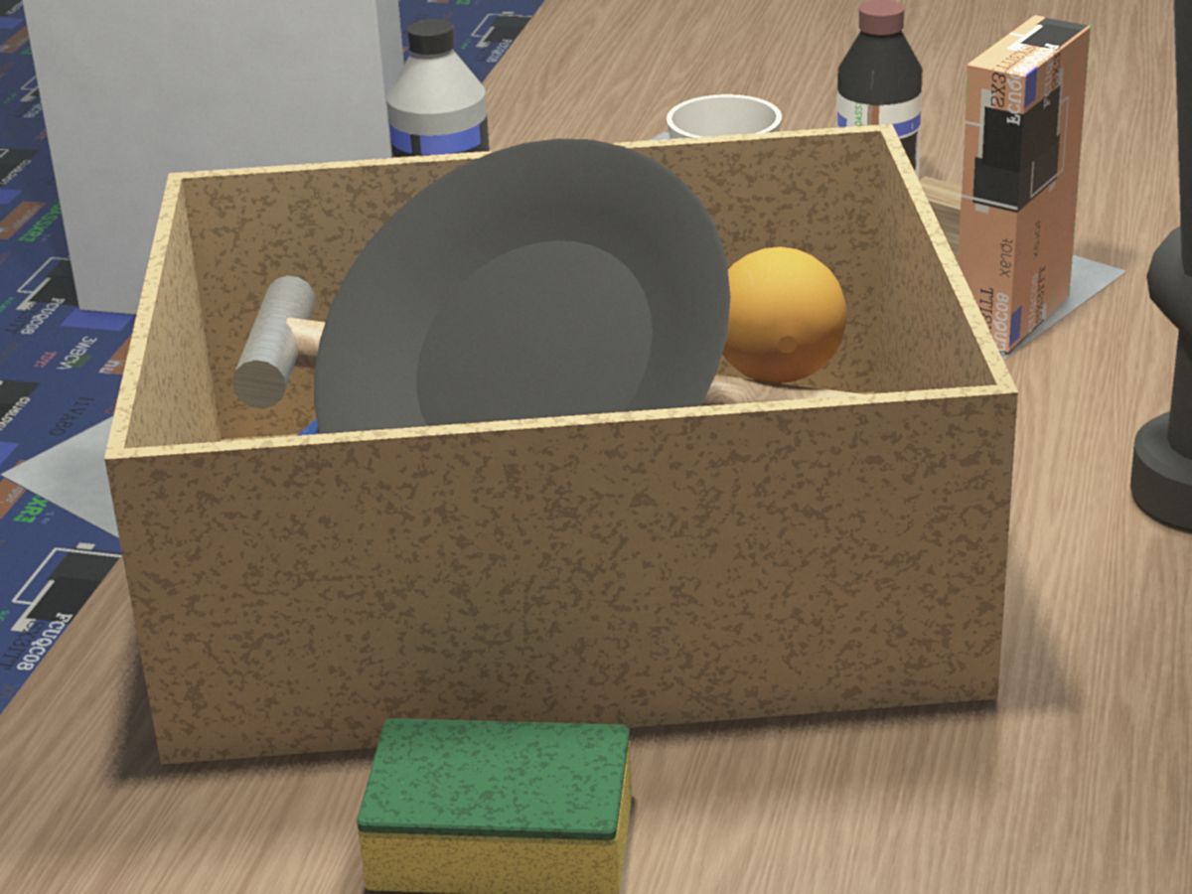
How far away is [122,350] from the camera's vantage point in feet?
8.806

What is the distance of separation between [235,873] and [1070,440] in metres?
0.549

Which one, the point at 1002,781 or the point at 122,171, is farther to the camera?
the point at 122,171

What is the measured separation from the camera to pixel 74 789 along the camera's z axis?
1.035 metres

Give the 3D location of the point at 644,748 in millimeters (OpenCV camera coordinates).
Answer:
(23, 142, 1043)

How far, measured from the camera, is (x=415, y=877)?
37.74 inches

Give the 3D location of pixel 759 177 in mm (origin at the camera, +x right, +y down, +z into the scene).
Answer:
(91, -150, 1232)

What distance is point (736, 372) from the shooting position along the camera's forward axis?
51.03 inches

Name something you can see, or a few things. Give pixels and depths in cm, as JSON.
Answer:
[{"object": "sponge", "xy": [497, 808], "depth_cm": 95.0}, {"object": "box", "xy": [1022, 174], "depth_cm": 128.7}]

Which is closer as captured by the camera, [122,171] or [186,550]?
[186,550]

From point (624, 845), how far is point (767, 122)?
619mm

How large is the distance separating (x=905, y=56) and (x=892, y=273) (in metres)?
0.298

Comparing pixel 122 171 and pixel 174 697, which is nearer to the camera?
pixel 174 697

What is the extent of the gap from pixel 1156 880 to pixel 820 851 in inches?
5.68

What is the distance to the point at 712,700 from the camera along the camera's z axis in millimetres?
1050

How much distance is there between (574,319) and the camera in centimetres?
110.4

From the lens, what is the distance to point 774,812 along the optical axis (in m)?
1.001

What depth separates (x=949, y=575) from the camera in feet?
3.354
